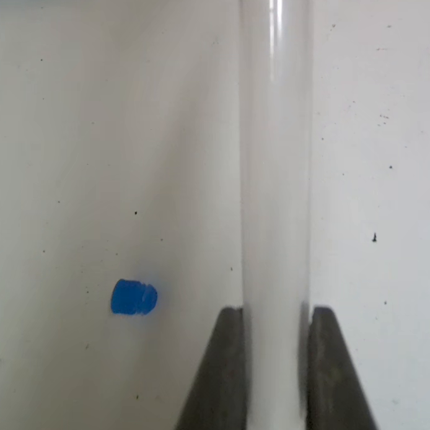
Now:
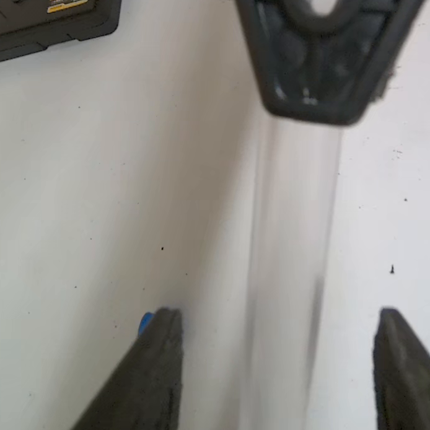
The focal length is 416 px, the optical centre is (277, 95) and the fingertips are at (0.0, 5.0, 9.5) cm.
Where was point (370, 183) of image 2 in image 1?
[355, 150]
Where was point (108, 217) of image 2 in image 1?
[76, 179]
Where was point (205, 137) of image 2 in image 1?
[183, 96]
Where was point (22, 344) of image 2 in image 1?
out of view
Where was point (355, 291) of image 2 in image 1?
[336, 259]
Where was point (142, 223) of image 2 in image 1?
[114, 186]
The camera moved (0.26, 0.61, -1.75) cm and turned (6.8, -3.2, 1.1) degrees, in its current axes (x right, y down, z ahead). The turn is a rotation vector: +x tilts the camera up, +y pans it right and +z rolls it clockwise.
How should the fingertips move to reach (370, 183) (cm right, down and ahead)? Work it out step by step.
In image 1: (355, 150)
Lens distortion: small, but non-square pixels can throw off triangulation
Estimated depth ~ 23.9 cm
Right of the camera ~ 5.3 cm
Down from the camera ~ 4.8 cm
Offset = (right, down, depth) - fingertips = (5.3, 4.8, 23.9) - (0.0, 5.0, 9.5) = (5.3, -0.2, 14.4) cm
Between the fingers? no
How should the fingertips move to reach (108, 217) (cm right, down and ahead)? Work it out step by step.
In image 1: (76, 179)
Lens distortion: small, but non-square pixels can throw off triangulation
Estimated depth ~ 27.4 cm
Right of the camera ~ -11.2 cm
Down from the camera ~ 7.5 cm
Offset = (right, down, depth) - fingertips = (-11.2, 7.5, 27.4) - (0.0, 5.0, 9.5) = (-11.2, 2.5, 17.9) cm
Between the fingers? no
